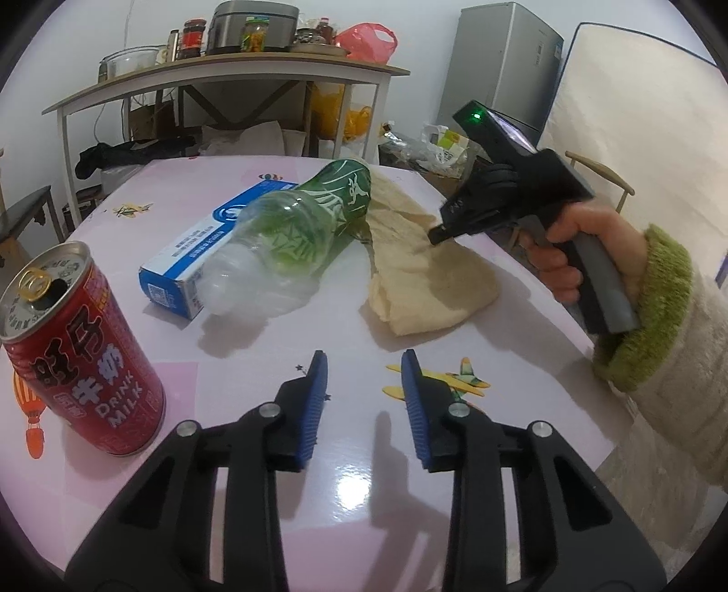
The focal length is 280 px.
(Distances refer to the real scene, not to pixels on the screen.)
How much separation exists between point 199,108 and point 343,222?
183.6cm

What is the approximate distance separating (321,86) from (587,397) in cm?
182.8

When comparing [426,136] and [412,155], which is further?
[426,136]

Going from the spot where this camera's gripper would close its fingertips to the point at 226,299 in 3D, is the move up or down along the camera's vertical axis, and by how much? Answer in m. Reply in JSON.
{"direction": "up", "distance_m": 0.030}

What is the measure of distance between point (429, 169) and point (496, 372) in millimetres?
1462

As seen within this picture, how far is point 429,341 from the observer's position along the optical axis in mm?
192

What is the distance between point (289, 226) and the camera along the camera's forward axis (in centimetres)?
17.0

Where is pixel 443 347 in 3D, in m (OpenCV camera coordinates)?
(0.055, 0.040, 0.189)

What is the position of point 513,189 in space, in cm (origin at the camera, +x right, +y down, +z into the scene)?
(10.4, -7.0, 16.7)

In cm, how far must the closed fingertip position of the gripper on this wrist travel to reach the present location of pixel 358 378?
3.3

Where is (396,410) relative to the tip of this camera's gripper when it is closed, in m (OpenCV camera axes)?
(0.018, 0.032, 0.015)

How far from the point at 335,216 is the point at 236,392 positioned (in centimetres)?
14.2

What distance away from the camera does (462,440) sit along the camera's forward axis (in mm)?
65

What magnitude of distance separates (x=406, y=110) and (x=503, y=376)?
224.3 centimetres

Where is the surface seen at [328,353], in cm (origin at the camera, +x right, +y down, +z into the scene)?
(-2.3, 4.0, 17.0)

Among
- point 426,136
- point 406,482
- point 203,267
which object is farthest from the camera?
point 426,136

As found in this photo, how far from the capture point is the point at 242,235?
0.525 ft

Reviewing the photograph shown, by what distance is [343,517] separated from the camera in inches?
3.73

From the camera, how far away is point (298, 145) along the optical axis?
1197 millimetres

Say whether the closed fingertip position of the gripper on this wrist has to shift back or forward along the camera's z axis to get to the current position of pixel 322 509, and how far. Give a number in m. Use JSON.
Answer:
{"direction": "back", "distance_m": 0.035}

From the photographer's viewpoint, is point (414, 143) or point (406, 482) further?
point (414, 143)

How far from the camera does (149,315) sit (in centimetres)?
15.8

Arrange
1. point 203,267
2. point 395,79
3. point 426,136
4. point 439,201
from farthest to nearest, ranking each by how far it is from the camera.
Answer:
point 426,136, point 395,79, point 439,201, point 203,267

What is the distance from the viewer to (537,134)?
1473mm

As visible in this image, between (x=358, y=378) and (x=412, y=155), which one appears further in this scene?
(x=412, y=155)

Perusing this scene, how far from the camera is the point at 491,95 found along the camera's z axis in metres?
1.320

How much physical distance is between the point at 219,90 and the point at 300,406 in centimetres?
185.3
